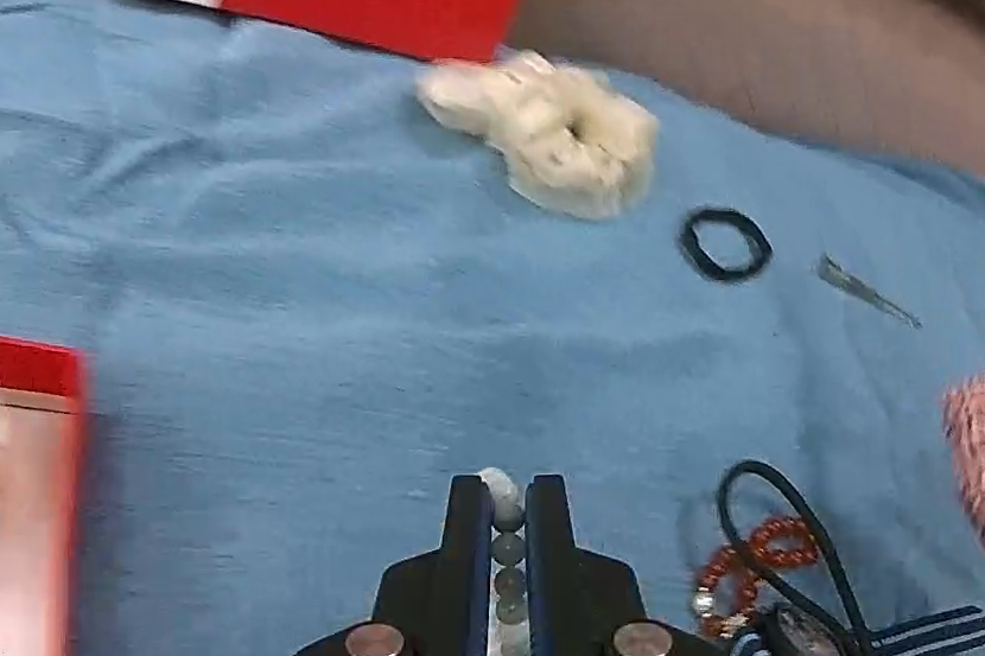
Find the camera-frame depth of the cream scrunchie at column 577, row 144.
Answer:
approx. 35.8 centimeters
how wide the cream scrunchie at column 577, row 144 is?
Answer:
approx. 11.3 centimeters
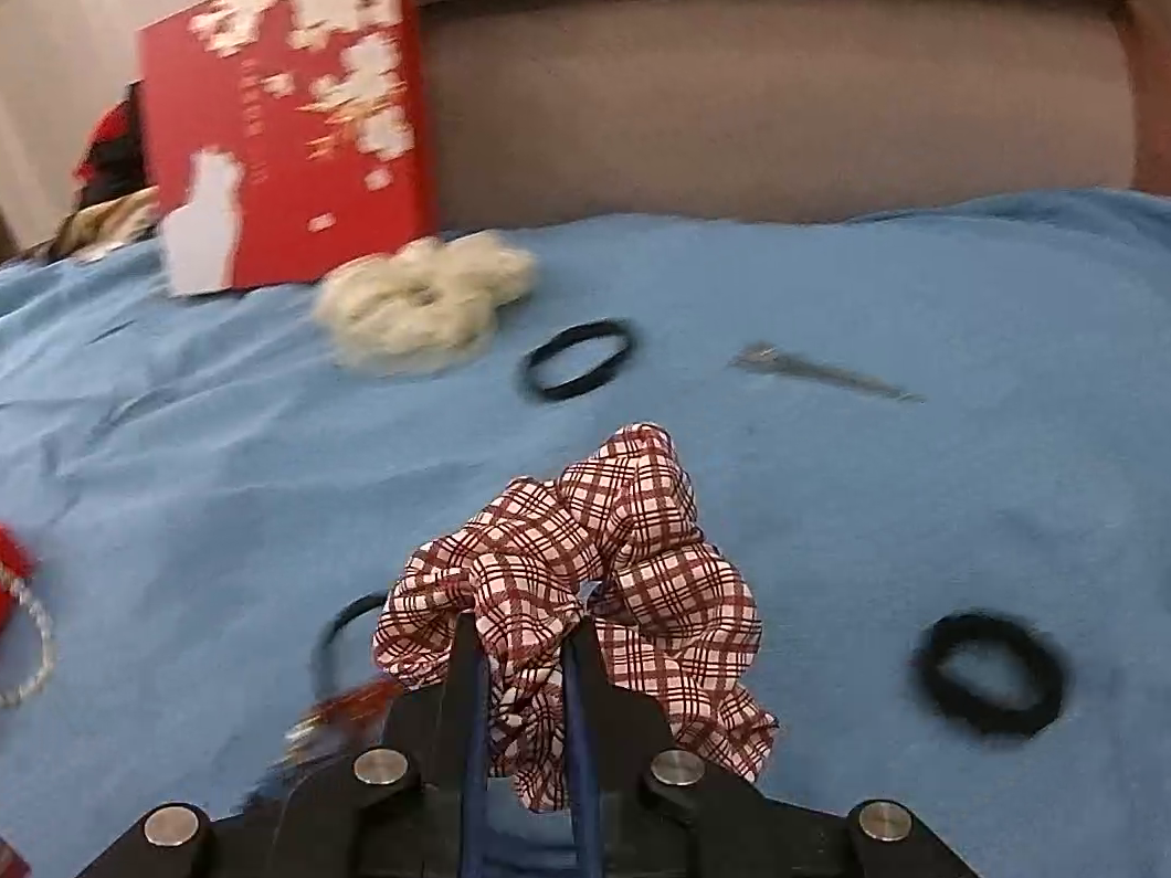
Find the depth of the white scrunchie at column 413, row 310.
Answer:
approx. 35.1 centimeters
